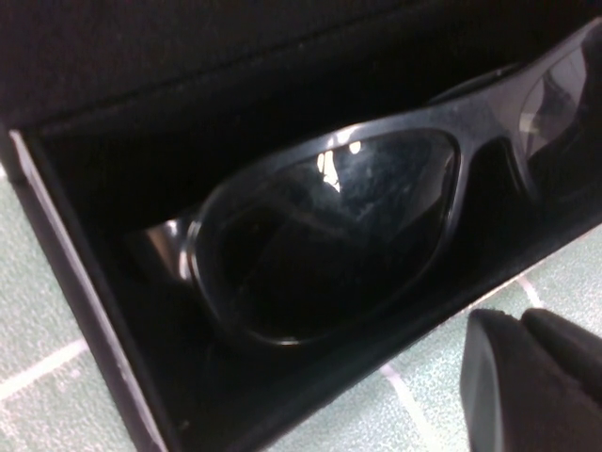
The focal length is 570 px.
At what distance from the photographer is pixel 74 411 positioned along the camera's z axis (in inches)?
4.35

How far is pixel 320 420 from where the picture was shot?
12.7 cm

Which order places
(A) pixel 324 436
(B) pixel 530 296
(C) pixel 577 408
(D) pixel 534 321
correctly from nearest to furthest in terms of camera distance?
1. (C) pixel 577 408
2. (D) pixel 534 321
3. (A) pixel 324 436
4. (B) pixel 530 296

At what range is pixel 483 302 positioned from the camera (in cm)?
14.7

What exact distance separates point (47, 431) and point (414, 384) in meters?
0.080

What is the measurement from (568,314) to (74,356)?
126 millimetres

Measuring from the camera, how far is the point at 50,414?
0.357 ft

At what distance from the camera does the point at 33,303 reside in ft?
0.365

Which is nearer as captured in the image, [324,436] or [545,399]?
[545,399]

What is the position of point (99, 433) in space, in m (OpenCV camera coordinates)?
(-0.038, 0.038, 0.111)

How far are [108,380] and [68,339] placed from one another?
0.037ft

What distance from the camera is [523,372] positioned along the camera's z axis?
0.084 m

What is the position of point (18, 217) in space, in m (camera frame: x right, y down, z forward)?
(-0.055, -0.004, 0.113)

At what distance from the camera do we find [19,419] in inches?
4.20

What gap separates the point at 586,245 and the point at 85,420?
0.137 meters

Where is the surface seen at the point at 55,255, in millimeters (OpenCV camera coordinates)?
(-48, 3, 114)

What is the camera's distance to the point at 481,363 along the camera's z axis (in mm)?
95

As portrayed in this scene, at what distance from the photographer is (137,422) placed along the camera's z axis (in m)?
0.114

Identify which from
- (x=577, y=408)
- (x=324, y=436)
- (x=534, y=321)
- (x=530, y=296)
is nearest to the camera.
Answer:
(x=577, y=408)

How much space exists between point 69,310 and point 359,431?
68 mm

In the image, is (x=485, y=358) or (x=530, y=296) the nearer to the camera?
(x=485, y=358)

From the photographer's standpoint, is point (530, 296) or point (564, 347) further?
point (530, 296)
